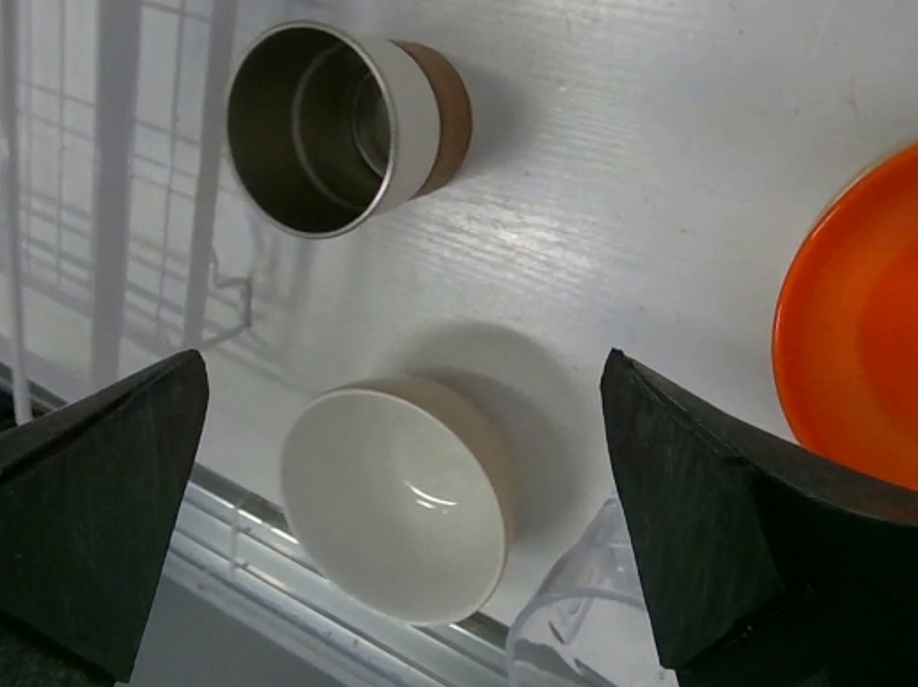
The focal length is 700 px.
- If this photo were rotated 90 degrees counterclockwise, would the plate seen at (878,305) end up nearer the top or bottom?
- Top.
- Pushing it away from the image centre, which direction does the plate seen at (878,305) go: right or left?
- Right.
